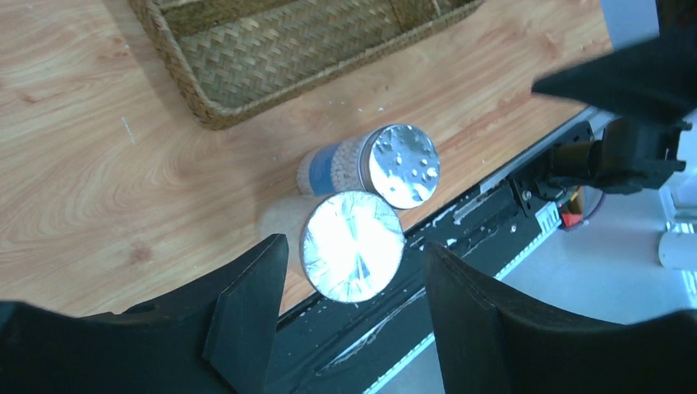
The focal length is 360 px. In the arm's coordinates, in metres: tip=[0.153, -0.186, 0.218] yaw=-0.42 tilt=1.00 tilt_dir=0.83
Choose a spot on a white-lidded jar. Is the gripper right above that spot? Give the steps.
White-lidded jar: at (339, 227)
Spot straight below the gripper: (309, 237)
Gap right in the picture ≈ 0.019 m
Gap up in the picture ≈ 0.005 m
Picture right, in the arm's axes = (cos(yaw), sin(yaw)) = (cos(-0.42), sin(-0.42)) = (0.913, -0.408)
Picture up, in the arm's axes = (-sin(yaw), cos(yaw)) = (0.408, 0.913)
Move = gap right × picture right + gap up × picture up = 0.019 × (0.913, -0.408) + 0.005 × (0.408, 0.913) = (0.019, -0.003) m
Goal = tip + move = (0.153, -0.186) + (0.019, -0.003) = (0.172, -0.189) m
Length of the move = √(0.019² + (-0.003)²) = 0.019 m
Lined up (within 0.02 m)? 0.019 < 0.02, so yes
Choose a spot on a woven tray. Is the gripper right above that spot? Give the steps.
Woven tray: at (250, 51)
Spot straight below the gripper: (309, 237)
Gap right in the picture ≈ -0.014 m
Gap up in the picture ≈ 0.166 m
Picture right, in the arm's axes = (cos(yaw), sin(yaw)) = (cos(-0.42), sin(-0.42)) = (0.913, -0.408)
Picture up, in the arm's axes = (-sin(yaw), cos(yaw)) = (0.408, 0.913)
Move = gap right × picture right + gap up × picture up = -0.014 × (0.913, -0.408) + 0.166 × (0.408, 0.913) = (0.055, 0.157) m
Goal = tip + move = (0.153, -0.186) + (0.055, 0.157) = (0.208, -0.029) m
Length of the move = √(0.055² + 0.157²) = 0.166 m
Lined up (within 0.02 m)? 0.166 ≥ 0.02, so no
